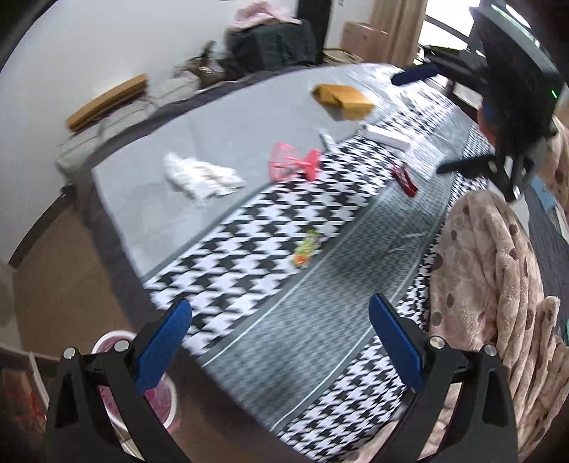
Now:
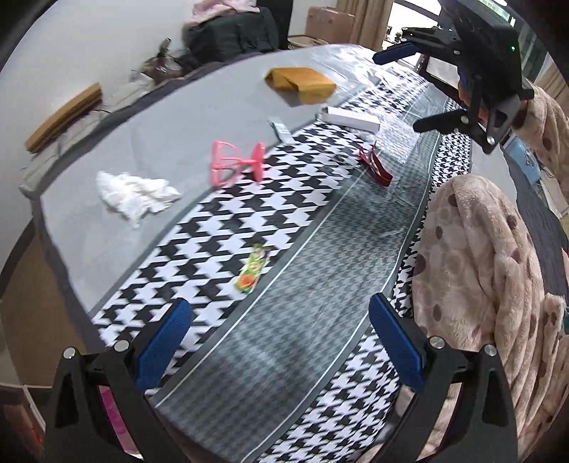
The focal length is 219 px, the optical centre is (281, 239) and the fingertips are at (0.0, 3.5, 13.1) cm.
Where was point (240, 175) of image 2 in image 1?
[295, 174]
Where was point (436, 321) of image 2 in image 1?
[449, 308]
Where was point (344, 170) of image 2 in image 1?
[380, 180]
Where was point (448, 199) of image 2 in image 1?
[462, 209]
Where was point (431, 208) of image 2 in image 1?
[449, 216]
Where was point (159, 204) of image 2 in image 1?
[224, 188]
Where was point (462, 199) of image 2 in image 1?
[473, 208]
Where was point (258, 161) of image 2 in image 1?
[312, 165]
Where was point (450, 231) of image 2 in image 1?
[462, 234]
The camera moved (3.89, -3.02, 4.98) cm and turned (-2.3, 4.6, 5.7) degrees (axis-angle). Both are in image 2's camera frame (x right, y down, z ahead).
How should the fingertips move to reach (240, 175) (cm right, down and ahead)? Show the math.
Match in image 1: (295, 174)
Lens distortion: too large to triangulate
Depth ≈ 27.5 cm
Right of the camera ≈ -5.4 cm
Down from the camera ≈ -8.3 cm
From the fingertips = (right, down, depth) − fingertips = (-5.4, -8.3, 27.5) − (0.0, 3.5, 13.1) = (-5.4, -11.8, 14.4) cm
Between the fingers? no
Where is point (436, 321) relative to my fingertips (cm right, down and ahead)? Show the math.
Match in image 1: (449, 308)
Lens distortion: too large to triangulate
Depth ≈ 18.1 cm
Right of the camera ≈ 16.9 cm
Down from the camera ≈ 9.0 cm
From the fingertips = (right, down, depth) − fingertips = (16.9, 9.0, 18.1) − (0.0, 3.5, 13.1) = (16.9, 5.5, 5.0) cm
Between the fingers? no
